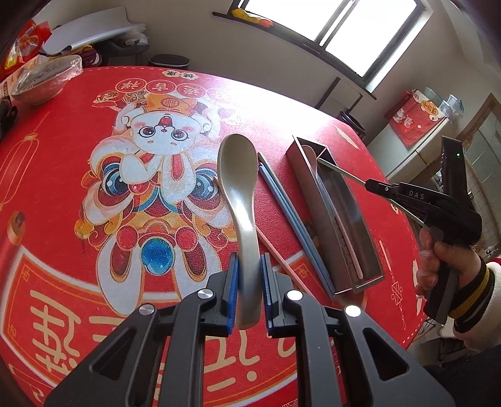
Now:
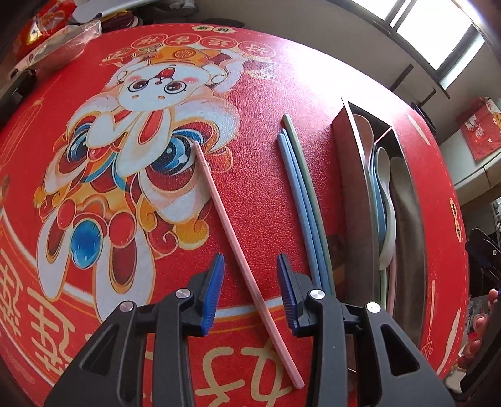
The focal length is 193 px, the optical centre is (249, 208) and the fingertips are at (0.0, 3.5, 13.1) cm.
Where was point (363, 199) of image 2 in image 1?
[318, 198]
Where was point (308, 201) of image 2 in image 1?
[288, 205]
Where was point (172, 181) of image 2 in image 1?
[209, 203]
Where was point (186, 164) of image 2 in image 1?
[213, 192]
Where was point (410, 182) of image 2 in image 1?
[345, 181]
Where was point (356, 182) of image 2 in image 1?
[311, 189]
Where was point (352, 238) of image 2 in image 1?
[316, 220]
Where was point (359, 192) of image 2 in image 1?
[314, 194]
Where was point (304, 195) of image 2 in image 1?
[285, 202]
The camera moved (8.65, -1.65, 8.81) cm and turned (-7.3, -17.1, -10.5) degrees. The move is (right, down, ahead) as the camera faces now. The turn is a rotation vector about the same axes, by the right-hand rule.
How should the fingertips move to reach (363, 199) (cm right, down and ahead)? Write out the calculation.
Same point in image 1: (318, 198)
Lens distortion: too large to triangulate
Depth ≈ 13.8 cm
Right of the camera ≈ 9.4 cm
Down from the camera ≈ -0.7 cm
Offset = (right, down, depth) − fingertips = (9.4, -0.7, 13.8) − (0.0, 3.5, 13.1) = (9.4, -4.2, 0.7) cm
Between the fingers? no
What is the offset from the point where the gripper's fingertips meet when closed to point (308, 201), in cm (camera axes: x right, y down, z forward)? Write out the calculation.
Same point in image 1: (288, 205)
Lens distortion: small
Corrected for the turn = (288, 205) rotated by (7.3, 17.1, 10.5) degrees = (357, 192)
Disparity in x = 357 − 308 = 49 px
Pixels from centre = 357 − 249 = 108 px
Depth = (focal length × move right − pixels from centre × move ahead) ÷ disparity = (193 × 8.65 − 108 × 8.81) ÷ 49 = (1669.45 − 951.48) ÷ 49 = 717.97 ÷ 49 = 14.7 cm
Right of the camera ≈ 4.7 cm
Down from the camera ≈ -0.5 cm
Offset = (right, down, depth) − fingertips = (4.7, -0.5, 14.7) − (0.0, 3.5, 13.1) = (4.7, -4.0, 1.6) cm
Between the fingers? no
